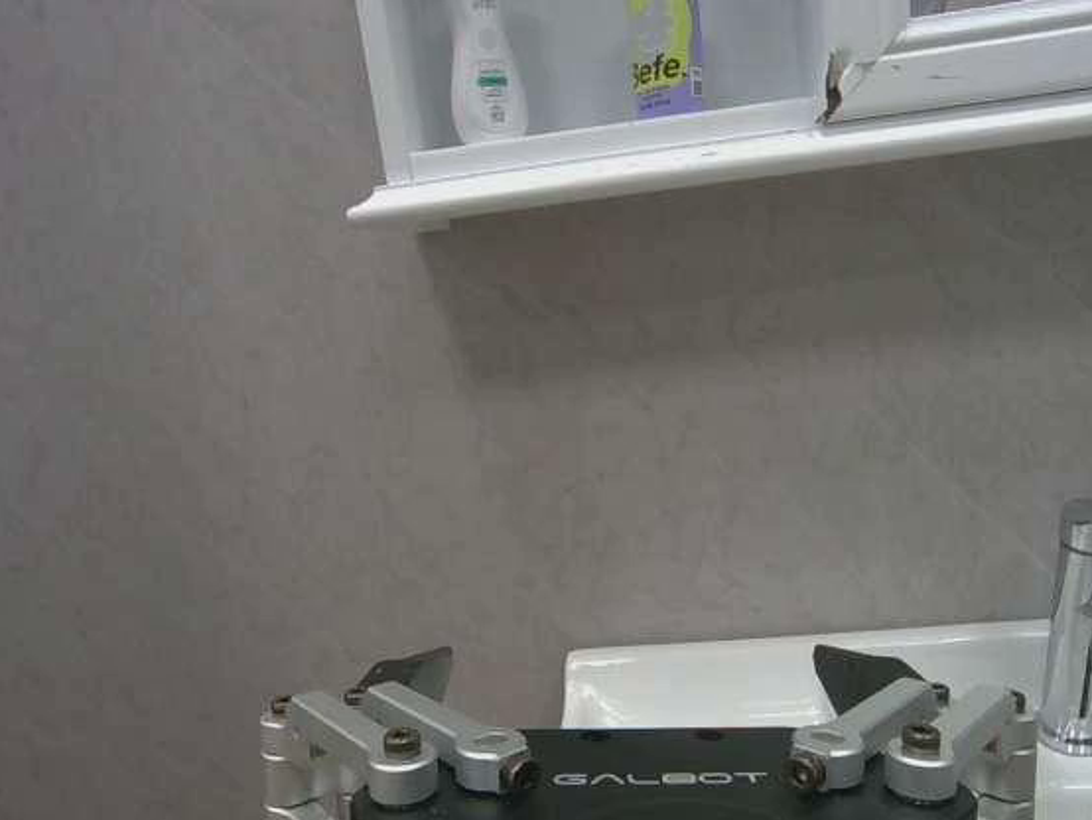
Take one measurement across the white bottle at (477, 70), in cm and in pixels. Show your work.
Actual span ~ 3.9 cm
Endpoints: (454, 72), (515, 68)
Span in pixels = sqrt((515 - 454)**2 + (72 - 68)**2) = 61 px
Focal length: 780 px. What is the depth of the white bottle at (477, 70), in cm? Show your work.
Distance from the camera = focal length * actual span / span in pixels = 780 * 3.9 / 61 = 49.9 cm
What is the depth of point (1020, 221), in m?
0.555
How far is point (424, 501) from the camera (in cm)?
66.4
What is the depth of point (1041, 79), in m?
0.433
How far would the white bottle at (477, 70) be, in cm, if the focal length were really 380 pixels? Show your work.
Distance from the camera = focal length * actual span / span in pixels = 380 * 3.9 / 61 = 24.3 cm
